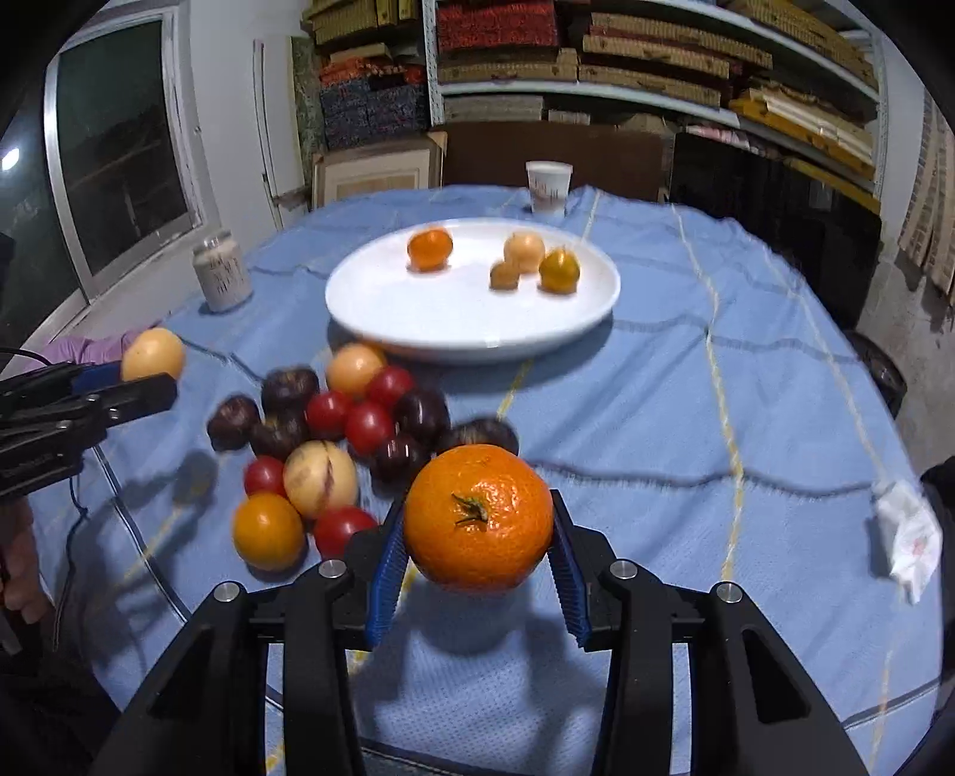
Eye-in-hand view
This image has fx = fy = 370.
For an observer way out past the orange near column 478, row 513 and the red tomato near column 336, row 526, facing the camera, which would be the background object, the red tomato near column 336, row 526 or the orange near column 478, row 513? the orange
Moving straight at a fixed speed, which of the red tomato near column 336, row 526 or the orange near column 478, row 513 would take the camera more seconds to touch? the red tomato
